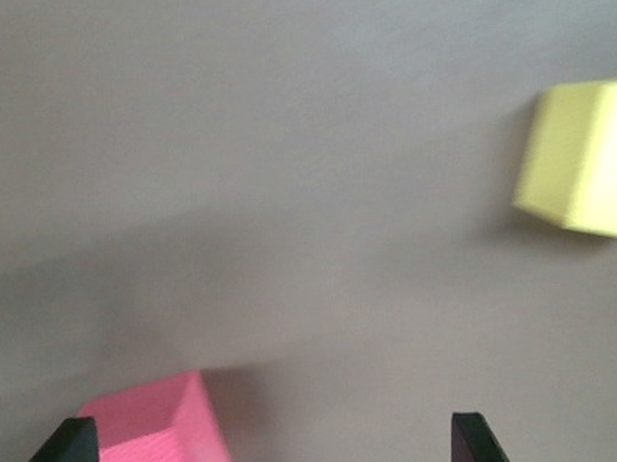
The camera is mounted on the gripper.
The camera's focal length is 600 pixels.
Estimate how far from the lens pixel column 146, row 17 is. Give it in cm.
About 27.8 centimetres from the camera.

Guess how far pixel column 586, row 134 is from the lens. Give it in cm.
I'd estimate 24.9 centimetres.

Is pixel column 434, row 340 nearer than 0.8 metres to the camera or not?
yes

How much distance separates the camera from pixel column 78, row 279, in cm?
Looks like 29.9 centimetres.

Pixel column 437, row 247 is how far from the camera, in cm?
It's about 30.5 centimetres away.

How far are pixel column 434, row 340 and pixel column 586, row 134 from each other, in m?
approx 0.128 metres

